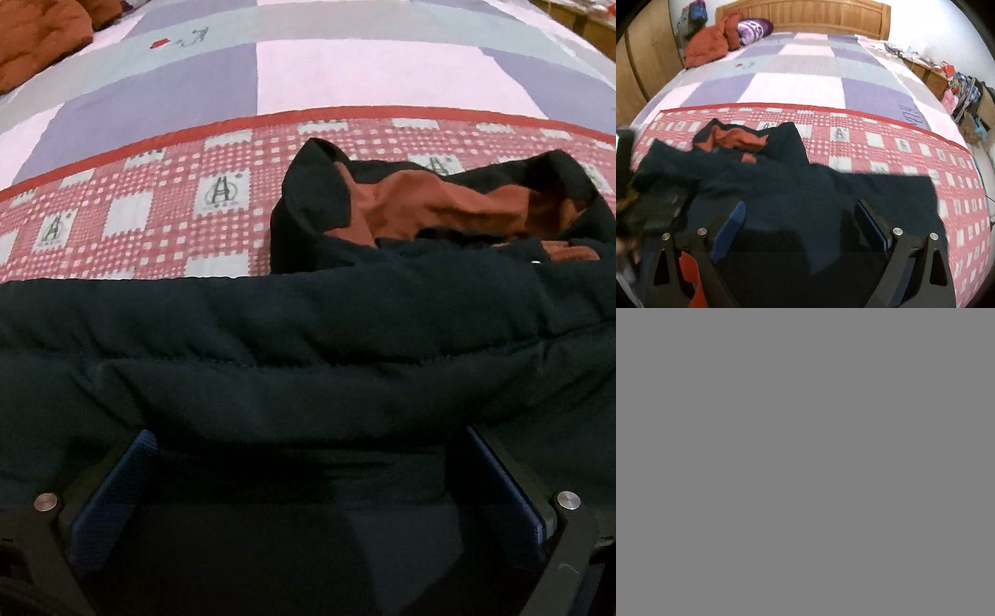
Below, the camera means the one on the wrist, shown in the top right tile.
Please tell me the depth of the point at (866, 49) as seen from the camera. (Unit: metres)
0.873 m
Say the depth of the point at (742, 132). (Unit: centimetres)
26.2 cm
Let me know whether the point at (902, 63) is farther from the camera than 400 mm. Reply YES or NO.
YES
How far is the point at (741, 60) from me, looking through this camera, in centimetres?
66.7 cm
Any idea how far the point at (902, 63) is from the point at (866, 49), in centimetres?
36.2 cm
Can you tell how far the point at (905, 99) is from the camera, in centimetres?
42.8 cm
